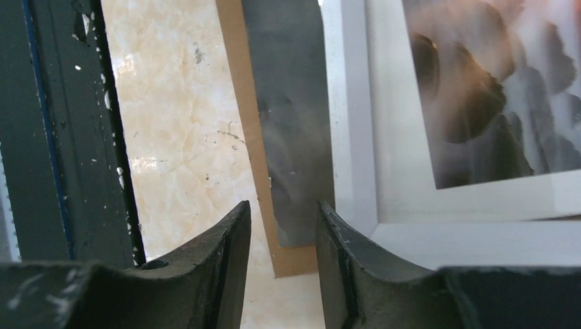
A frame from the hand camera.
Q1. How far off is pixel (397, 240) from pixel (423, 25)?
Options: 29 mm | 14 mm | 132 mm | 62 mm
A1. 132 mm

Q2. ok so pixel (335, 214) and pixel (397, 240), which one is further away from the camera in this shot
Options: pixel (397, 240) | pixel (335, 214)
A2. pixel (397, 240)

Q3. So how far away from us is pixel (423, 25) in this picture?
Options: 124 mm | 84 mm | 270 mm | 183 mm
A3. 183 mm

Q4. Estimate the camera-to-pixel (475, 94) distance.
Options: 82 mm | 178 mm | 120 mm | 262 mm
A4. 178 mm

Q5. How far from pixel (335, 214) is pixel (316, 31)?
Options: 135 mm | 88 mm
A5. 135 mm

